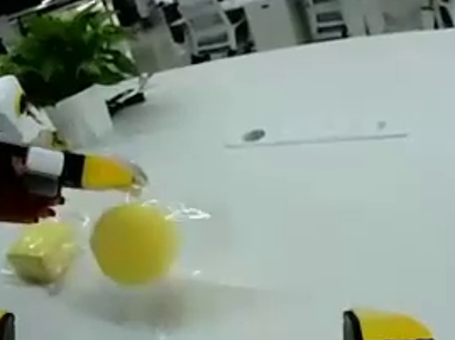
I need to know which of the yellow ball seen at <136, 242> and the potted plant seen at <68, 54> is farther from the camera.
potted plant
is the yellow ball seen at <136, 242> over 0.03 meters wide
Yep.
